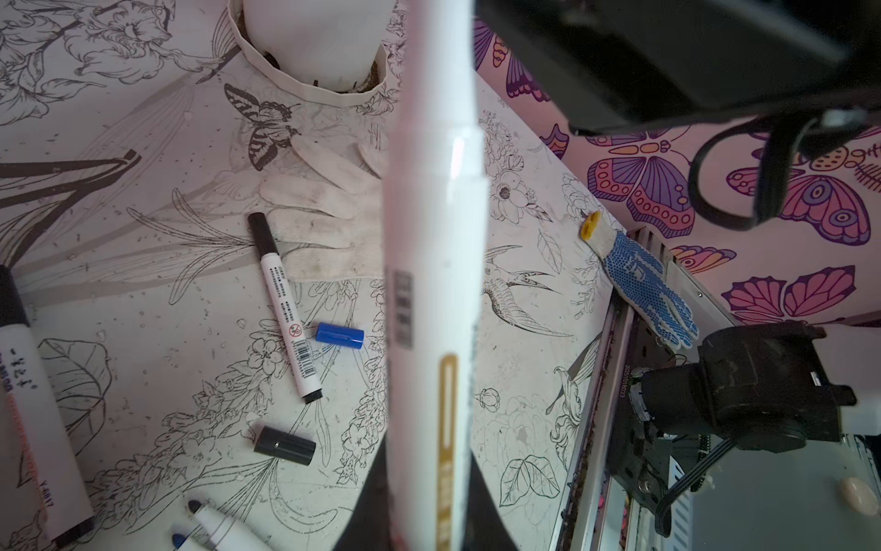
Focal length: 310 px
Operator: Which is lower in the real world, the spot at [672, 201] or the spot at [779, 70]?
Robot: the spot at [672, 201]
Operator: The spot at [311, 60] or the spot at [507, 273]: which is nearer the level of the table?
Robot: the spot at [507, 273]
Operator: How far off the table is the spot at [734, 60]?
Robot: 235mm
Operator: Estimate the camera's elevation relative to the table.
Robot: 241mm
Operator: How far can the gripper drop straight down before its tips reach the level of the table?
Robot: 143mm
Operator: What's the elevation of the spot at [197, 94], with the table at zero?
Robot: 0mm
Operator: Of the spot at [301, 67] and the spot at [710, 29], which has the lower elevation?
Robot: the spot at [301, 67]
